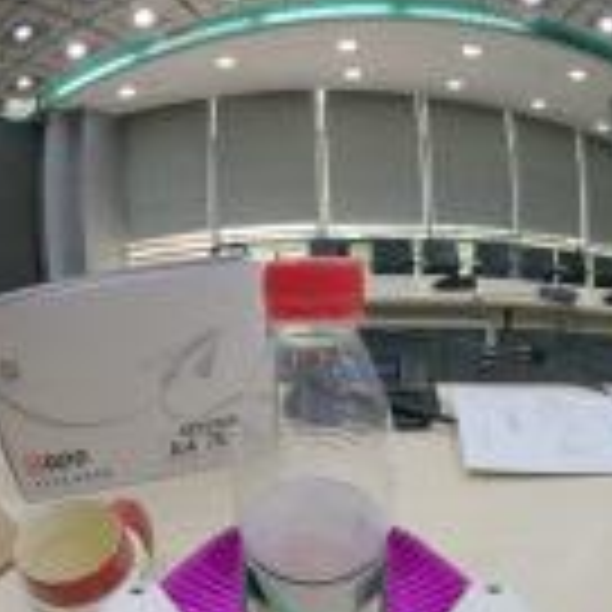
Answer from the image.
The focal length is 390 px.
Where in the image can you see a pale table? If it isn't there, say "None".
(600,528)
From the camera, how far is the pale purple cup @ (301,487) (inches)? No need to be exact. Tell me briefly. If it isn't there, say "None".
None
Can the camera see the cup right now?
yes
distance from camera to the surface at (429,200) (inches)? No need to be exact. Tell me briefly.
195 in or so.
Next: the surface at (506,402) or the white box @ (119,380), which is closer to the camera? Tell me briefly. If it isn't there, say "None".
Going with the white box @ (119,380).
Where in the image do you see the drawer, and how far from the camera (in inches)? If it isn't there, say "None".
None
